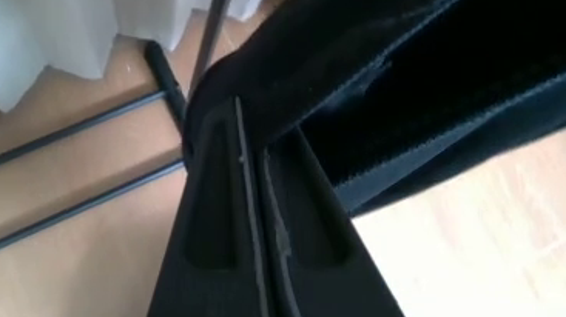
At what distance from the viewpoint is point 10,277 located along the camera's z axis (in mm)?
962

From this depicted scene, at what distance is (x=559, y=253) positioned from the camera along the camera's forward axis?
4.235 ft

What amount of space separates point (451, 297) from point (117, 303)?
73.0 centimetres

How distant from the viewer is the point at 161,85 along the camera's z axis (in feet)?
3.699

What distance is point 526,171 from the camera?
1.323 m

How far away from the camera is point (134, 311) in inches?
39.71

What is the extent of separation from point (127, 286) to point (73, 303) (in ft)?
0.365

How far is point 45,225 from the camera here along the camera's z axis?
0.996 m

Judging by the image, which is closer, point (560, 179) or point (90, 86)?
point (90, 86)

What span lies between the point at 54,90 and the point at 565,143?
4.079 ft

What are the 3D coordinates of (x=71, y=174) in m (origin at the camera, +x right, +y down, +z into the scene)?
(-0.454, 0.035, 1.038)

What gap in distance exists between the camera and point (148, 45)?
3.747 feet

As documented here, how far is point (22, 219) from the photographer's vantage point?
99.3cm

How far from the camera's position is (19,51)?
0.888m

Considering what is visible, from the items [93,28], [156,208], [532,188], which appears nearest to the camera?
[93,28]

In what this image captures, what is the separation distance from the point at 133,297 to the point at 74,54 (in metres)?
0.507

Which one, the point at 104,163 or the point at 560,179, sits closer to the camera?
the point at 104,163

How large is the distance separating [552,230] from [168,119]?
0.942 meters

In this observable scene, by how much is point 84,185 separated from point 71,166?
0.163 ft

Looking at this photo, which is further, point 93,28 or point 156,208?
point 156,208

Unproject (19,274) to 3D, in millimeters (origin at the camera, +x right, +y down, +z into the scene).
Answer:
(-532, 237, 967)

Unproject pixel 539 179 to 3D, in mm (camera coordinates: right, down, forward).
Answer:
(611, 48, 1326)

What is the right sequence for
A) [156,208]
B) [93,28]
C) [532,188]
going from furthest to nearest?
1. [532,188]
2. [156,208]
3. [93,28]
